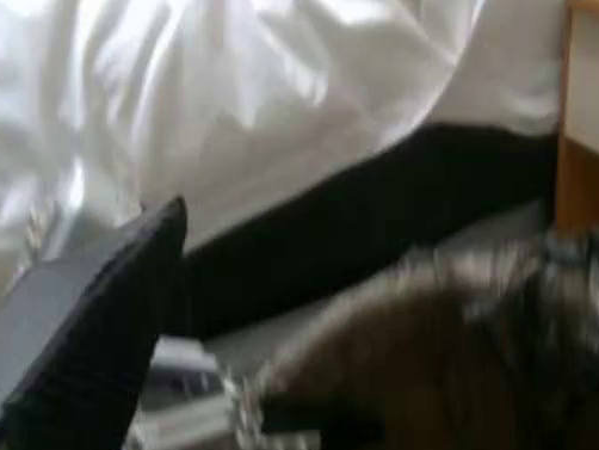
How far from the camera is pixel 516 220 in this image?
0.839 m

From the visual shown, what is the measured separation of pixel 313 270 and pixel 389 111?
0.579ft

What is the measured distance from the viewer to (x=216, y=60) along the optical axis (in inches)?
23.83

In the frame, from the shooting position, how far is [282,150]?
63.7 centimetres

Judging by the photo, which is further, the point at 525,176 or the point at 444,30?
the point at 525,176

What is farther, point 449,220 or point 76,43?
point 449,220

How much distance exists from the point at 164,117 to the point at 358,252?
27.1 centimetres

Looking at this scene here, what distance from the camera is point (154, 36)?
596mm

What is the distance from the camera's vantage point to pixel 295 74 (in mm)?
620

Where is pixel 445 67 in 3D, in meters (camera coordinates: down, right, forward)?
(-0.132, 0.163, 0.633)

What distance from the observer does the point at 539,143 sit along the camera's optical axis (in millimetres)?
827

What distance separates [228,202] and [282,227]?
0.072m

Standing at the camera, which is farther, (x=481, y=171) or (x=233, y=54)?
(x=481, y=171)

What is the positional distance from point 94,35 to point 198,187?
14.5cm

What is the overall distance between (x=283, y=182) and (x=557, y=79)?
0.413 metres

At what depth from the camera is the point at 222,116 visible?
2.002 feet

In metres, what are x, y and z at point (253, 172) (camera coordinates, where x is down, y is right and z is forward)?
(-0.042, -0.047, 0.638)

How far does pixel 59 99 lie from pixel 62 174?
0.053 m

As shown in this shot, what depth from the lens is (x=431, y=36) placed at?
631 millimetres

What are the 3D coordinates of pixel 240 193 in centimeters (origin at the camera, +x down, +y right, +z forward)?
(-2.5, -6.1, 64.5)

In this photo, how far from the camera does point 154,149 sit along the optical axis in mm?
603
